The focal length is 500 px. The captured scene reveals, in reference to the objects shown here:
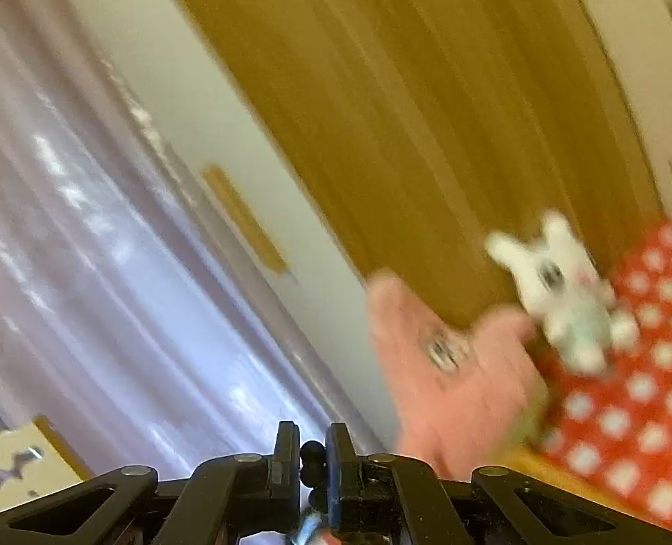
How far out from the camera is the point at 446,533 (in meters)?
0.07

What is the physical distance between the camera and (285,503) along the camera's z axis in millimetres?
86

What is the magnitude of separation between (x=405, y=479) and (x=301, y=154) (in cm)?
44.3

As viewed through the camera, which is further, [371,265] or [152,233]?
[152,233]

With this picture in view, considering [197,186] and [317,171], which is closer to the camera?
[317,171]

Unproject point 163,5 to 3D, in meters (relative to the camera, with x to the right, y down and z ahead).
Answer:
(-0.180, -0.292, 0.478)

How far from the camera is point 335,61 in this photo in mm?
495

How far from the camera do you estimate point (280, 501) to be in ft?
0.28

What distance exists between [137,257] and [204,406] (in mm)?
460

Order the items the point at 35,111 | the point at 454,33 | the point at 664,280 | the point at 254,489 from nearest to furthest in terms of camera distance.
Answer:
1. the point at 254,489
2. the point at 454,33
3. the point at 664,280
4. the point at 35,111

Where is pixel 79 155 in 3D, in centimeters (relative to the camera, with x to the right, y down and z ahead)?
(-63.8, -30.5, 115.2)

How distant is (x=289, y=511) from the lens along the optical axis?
0.282 ft

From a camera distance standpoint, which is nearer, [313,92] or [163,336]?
[313,92]

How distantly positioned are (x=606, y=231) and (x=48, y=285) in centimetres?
123.4

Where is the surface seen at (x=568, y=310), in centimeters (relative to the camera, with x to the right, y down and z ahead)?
(26.2, 3.9, 53.4)

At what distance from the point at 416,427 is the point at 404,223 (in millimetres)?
213

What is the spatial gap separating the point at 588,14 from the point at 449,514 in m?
0.77

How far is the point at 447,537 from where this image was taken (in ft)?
0.21

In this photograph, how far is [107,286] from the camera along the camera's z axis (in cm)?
123.0

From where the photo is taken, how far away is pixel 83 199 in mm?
1174

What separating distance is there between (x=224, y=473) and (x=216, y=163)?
791mm

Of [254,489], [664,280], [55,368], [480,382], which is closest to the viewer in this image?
[254,489]

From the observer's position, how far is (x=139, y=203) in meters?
1.23
